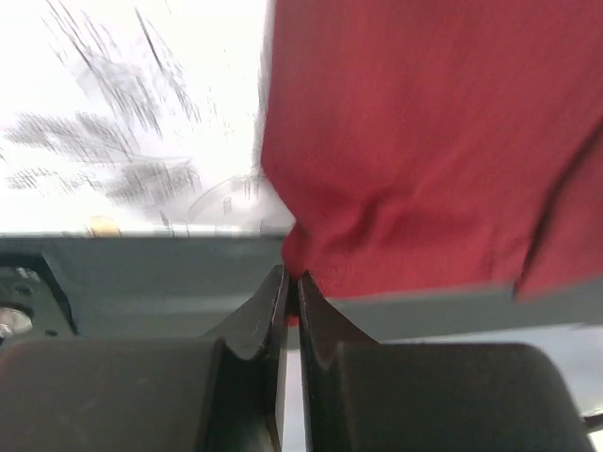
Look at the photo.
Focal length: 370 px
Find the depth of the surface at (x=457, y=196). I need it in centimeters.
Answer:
Approximately 16.4 centimeters
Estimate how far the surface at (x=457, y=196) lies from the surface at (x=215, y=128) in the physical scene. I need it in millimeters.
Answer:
Approximately 109 millimeters
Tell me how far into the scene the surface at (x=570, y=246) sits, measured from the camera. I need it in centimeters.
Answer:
Approximately 19.8 centimeters
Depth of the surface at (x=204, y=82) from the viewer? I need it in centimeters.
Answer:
Approximately 11.4 centimeters
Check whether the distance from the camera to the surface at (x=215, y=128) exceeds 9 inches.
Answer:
No
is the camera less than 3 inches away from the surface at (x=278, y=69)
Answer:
No
